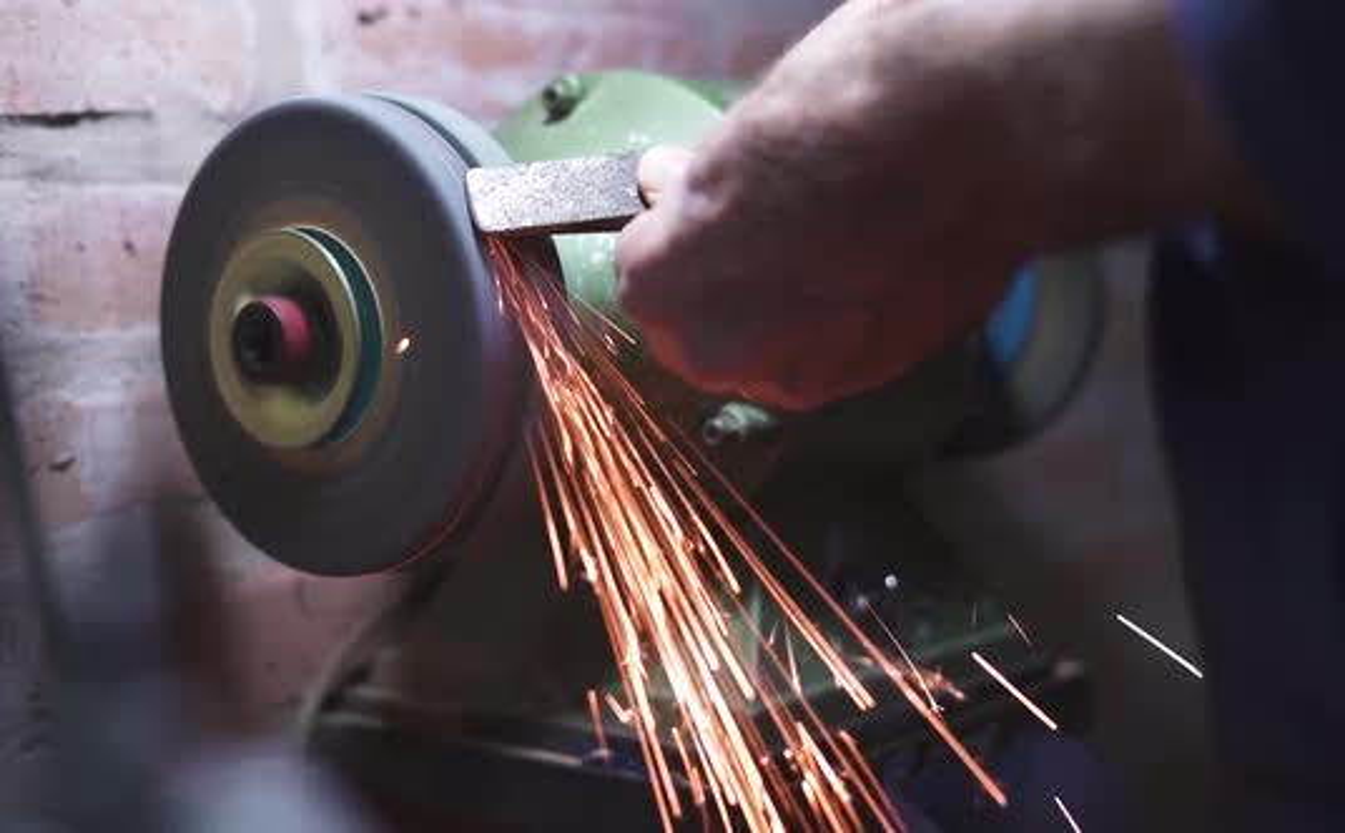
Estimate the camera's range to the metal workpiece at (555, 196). About 87.3 centimetres
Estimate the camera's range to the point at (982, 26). About 72.4 centimetres
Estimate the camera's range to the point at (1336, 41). About 67.9 centimetres
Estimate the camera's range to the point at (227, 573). About 112.4 centimetres
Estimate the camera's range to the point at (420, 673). About 107.5 centimetres
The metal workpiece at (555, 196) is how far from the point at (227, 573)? About 35.5 centimetres
